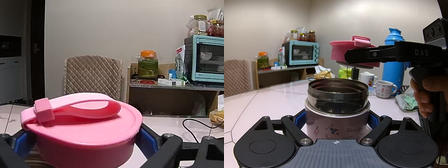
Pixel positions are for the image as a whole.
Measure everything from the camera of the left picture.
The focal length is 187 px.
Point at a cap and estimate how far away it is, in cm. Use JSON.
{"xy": [89, 126], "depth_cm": 12.1}
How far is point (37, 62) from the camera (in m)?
3.200
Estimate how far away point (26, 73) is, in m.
3.170
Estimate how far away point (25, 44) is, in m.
3.123
